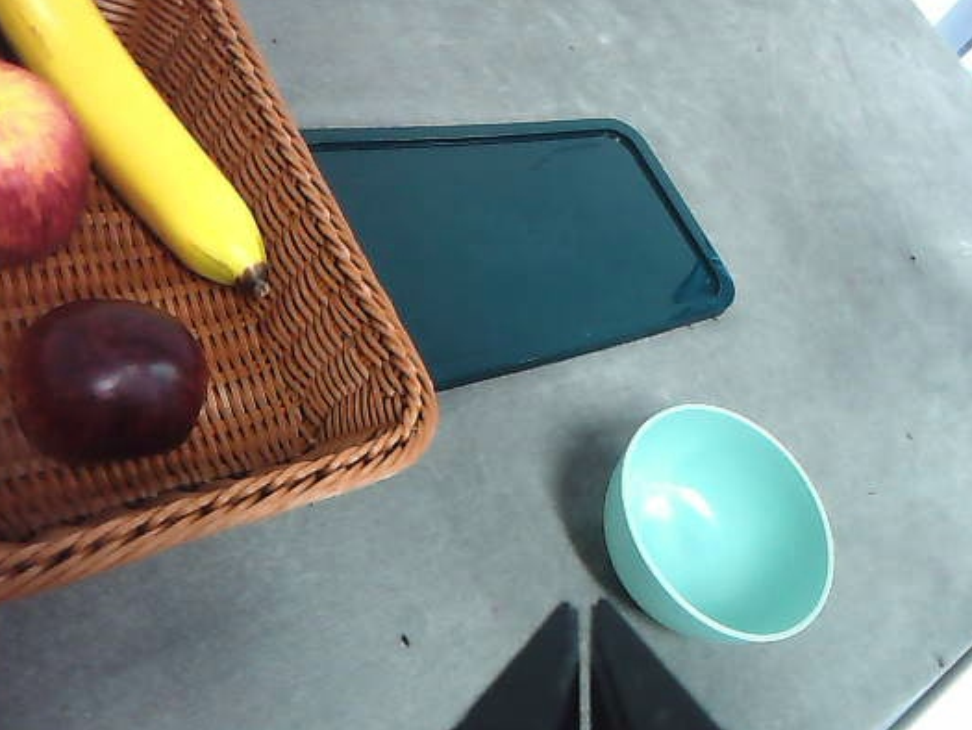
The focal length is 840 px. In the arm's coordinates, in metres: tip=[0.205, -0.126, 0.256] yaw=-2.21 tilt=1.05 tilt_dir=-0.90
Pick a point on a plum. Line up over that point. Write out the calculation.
Plum: at (108, 377)
Spot straight below the gripper: below the picture
Error right in the picture ≈ -0.104 m
Error up in the picture ≈ 0.130 m
Picture right, in the arm's axes = (cos(yaw), sin(yaw)) = (cos(-2.21), sin(-2.21)) = (-0.597, -0.803)
Picture up, in the arm's axes = (-sin(yaw), cos(yaw)) = (0.803, -0.597)
Move = error right × picture right + error up × picture up = -0.104 × (-0.597, -0.803) + 0.130 × (0.803, -0.597) = (0.166, 0.006) m
Target = tip + move = (0.205, -0.126) + (0.166, 0.006) = (0.371, -0.120) m
Distance to move = √(0.166² + 0.006²) = 0.166 m
Lined up to begin with (within 0.02 m)? 0.166 ≥ 0.02, so no
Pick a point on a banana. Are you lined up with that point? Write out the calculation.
Banana: at (132, 126)
Spot straight below the gripper: below the picture
Error right in the picture ≈ -0.135 m
Error up in the picture ≈ 0.259 m
Picture right, in the arm's axes = (cos(yaw), sin(yaw)) = (cos(-2.21), sin(-2.21)) = (-0.597, -0.803)
Picture up, in the arm's axes = (-sin(yaw), cos(yaw)) = (0.803, -0.597)
Move = error right × picture right + error up × picture up = -0.135 × (-0.597, -0.803) + 0.259 × (0.803, -0.597) = (0.289, -0.046) m
Target = tip + move = (0.205, -0.126) + (0.289, -0.046) = (0.494, -0.172) m
Distance to move = √(0.289² + (-0.046)²) = 0.293 m
Lined up (within 0.02 m)? 0.293 ≥ 0.02, so no
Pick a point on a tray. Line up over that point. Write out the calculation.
Tray: at (517, 238)
Spot straight below the gripper: below the picture
Error right in the picture ≈ 0.051 m
Error up in the picture ≈ 0.333 m
Picture right, in the arm's axes = (cos(yaw), sin(yaw)) = (cos(-2.21), sin(-2.21)) = (-0.597, -0.803)
Picture up, in the arm's axes = (-sin(yaw), cos(yaw)) = (0.803, -0.597)
Move = error right × picture right + error up × picture up = 0.051 × (-0.597, -0.803) + 0.333 × (0.803, -0.597) = (0.237, -0.240) m
Target = tip + move = (0.205, -0.126) + (0.237, -0.240) = (0.442, -0.366) m
Distance to move = √(0.237² + (-0.240)²) = 0.337 m
Lined up to begin with (within 0.02 m)? 0.337 ≥ 0.02, so no
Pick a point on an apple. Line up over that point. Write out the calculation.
Apple: at (26, 160)
Spot straight below the gripper: below the picture
Error right in the picture ≈ -0.154 m
Error up in the picture ≈ 0.203 m
Picture right, in the arm's axes = (cos(yaw), sin(yaw)) = (cos(-2.21), sin(-2.21)) = (-0.597, -0.803)
Picture up, in the arm's axes = (-sin(yaw), cos(yaw)) = (0.803, -0.597)
Move = error right × picture right + error up × picture up = -0.154 × (-0.597, -0.803) + 0.203 × (0.803, -0.597) = (0.255, 0.002) m
Target = tip + move = (0.205, -0.126) + (0.255, 0.002) = (0.460, -0.124) m
Distance to move = √(0.255² + 0.002²) = 0.255 m
Lined up to begin with (within 0.02 m)? 0.255 ≥ 0.02, so no
